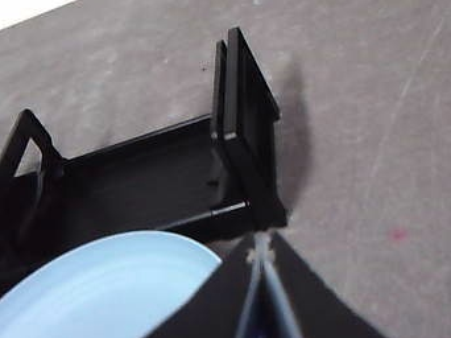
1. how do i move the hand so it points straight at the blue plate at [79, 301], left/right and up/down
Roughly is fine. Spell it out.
Left by five inches and down by six inches.
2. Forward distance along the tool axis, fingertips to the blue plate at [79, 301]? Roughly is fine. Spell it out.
Eight inches.
